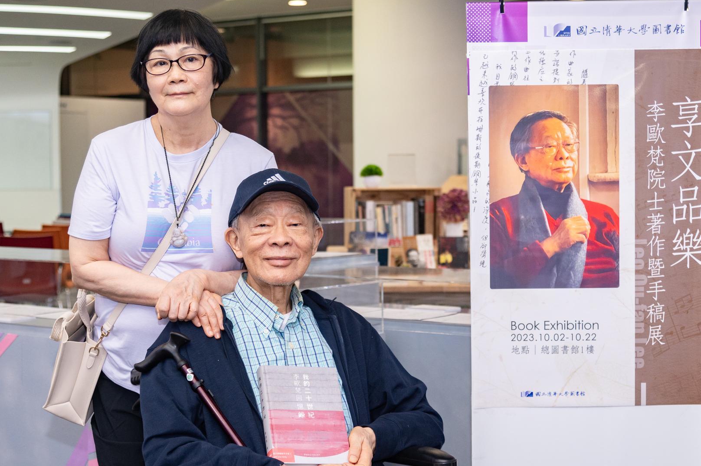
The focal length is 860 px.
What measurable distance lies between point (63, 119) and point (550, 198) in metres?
13.3

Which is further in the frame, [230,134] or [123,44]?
[123,44]

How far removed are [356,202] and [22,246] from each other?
2.76 m

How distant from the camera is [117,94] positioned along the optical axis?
15.2 meters

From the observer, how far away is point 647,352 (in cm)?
235

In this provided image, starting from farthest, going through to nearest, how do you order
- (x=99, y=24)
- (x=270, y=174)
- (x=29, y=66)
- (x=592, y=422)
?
1. (x=29, y=66)
2. (x=99, y=24)
3. (x=592, y=422)
4. (x=270, y=174)

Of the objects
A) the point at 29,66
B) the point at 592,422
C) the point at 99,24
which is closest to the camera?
the point at 592,422

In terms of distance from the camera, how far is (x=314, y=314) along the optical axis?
2.14 metres

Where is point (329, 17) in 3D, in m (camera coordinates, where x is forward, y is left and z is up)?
(12.76, 0.31, 3.18)

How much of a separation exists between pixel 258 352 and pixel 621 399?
1.04 m

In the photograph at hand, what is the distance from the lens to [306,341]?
2.07m

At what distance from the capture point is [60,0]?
28.8 feet

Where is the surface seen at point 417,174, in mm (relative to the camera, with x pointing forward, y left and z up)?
(9289, -718, 635)

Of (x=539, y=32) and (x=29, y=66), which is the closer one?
(x=539, y=32)

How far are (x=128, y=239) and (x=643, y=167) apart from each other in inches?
53.4

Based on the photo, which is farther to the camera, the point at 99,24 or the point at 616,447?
the point at 99,24

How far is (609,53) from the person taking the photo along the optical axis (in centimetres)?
231

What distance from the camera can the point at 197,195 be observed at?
2.07 meters

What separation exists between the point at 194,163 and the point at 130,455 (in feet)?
2.37

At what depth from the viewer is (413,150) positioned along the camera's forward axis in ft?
30.2

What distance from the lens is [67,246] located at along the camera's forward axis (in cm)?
857

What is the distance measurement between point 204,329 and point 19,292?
1.95 m

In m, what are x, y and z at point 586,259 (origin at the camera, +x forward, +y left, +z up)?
(2.33, -0.64, -0.07)
